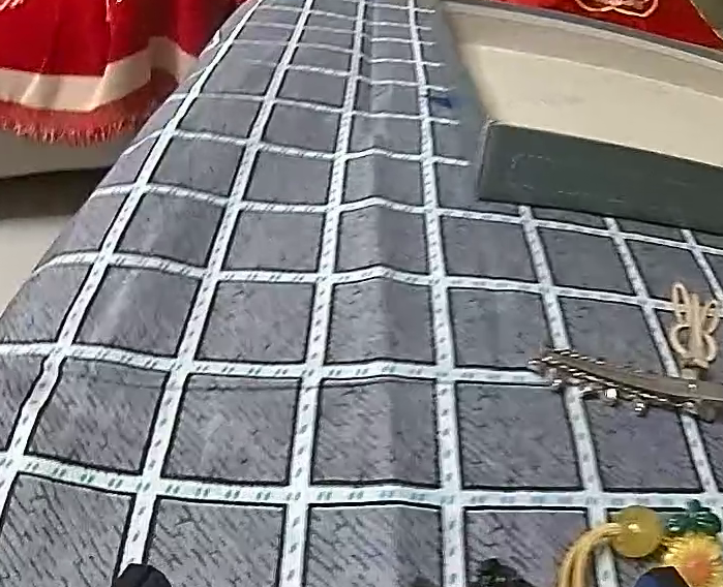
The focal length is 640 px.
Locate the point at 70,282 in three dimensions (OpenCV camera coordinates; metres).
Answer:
(-0.098, -0.006, 0.200)

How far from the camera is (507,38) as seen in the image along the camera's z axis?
405 millimetres

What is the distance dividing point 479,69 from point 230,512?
12.23 inches

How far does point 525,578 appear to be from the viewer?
0.137 meters

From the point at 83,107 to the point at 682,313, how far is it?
2.938 feet

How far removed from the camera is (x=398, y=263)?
22.3cm

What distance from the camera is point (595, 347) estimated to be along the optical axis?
0.652 ft

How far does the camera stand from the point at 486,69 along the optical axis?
0.374 m

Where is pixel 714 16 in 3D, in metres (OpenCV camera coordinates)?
(0.736, -0.635, 1.139)

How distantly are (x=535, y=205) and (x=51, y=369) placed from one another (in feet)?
0.637

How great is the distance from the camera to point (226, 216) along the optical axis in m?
0.239

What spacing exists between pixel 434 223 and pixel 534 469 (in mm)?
111

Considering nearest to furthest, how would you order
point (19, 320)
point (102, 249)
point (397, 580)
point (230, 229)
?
point (397, 580) < point (19, 320) < point (102, 249) < point (230, 229)

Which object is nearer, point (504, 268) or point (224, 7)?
point (504, 268)

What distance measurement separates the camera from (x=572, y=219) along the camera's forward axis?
10.10 inches

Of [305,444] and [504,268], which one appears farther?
[504,268]

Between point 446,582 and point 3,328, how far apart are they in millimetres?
155

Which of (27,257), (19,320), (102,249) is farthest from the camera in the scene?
(27,257)

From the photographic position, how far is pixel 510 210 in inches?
10.06

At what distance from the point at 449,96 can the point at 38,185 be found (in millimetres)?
1156

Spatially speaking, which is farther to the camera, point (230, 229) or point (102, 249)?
point (230, 229)

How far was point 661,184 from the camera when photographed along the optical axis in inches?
9.72

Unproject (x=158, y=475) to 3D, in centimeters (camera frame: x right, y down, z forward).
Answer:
(-5.3, 4.5, 15.3)
